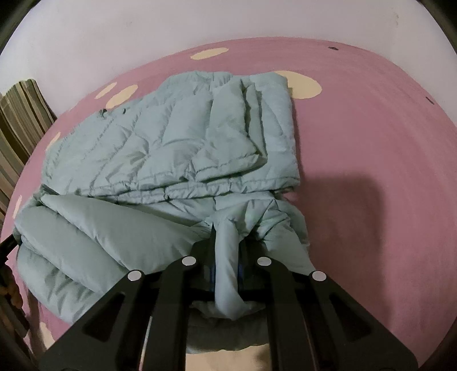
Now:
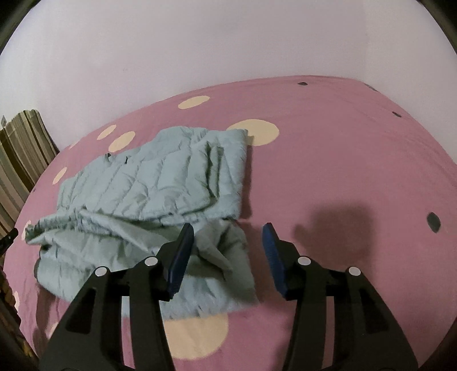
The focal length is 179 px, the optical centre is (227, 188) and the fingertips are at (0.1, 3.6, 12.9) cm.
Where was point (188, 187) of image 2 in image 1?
[211, 138]
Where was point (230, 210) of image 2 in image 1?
[287, 176]
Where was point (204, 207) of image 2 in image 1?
[244, 170]
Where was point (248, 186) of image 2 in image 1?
[298, 146]
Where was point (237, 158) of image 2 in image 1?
[284, 103]
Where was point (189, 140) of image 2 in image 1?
[208, 85]
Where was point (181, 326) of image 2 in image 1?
[203, 358]
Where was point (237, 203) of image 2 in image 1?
[295, 166]
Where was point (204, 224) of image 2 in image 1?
[242, 200]
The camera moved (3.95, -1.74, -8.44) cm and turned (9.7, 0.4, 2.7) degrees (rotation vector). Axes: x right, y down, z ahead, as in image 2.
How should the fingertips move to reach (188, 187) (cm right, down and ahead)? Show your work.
Match in image 1: (211, 138)
Lens distortion: small
With the camera's turn undone = (211, 138) rotated by (-9.7, -0.4, -2.7) degrees = (209, 170)
Parallax in x = 209 - 188 = 21 px
Pixels from centre = 209 - 227 = -18 px
Depth = (focal length · move right - pixels from centre · move ahead) / parallax = (179 · 3.95 - (-18) · (-8.44)) / 21 = (707.05 - 151.92) / 21 = 555.13 / 21 = 26.4 cm
Right of the camera ≈ -6.0 cm
Down from the camera ≈ -0.2 cm
Offset = (right, down, depth) - fingertips = (-6.0, -0.2, 26.4) - (0.1, 3.6, 12.9) = (-6.1, -3.8, 13.5) cm
Between the fingers? no
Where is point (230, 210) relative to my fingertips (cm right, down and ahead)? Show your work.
Match in image 1: (287, 176)
Lens distortion: small
With the camera's turn undone = (287, 176) rotated by (-9.7, -0.4, -2.7) degrees = (286, 204)
Parallax in x = 286 - 230 = 56 px
Pixels from centre = 286 - 227 = 59 px
Depth = (focal length · move right - pixels from centre · move ahead) / parallax = (179 · 3.95 - 59 · (-8.44)) / 56 = (707.05 - (-497.96)) / 56 = 1205.01 / 56 = 21.5 cm
Right of the camera = (x - centre x) · depth / focal length = (230 - 227) · 21.5 / 179 = 0.4 cm
Down from the camera = (y - centre y) · depth / focal length = (210 - 188) · 21.5 / 179 = 2.6 cm
Offset = (right, down, depth) - fingertips = (0.4, 2.6, 21.5) - (0.1, 3.6, 12.9) = (0.3, -1.0, 8.6) cm
Between the fingers? no
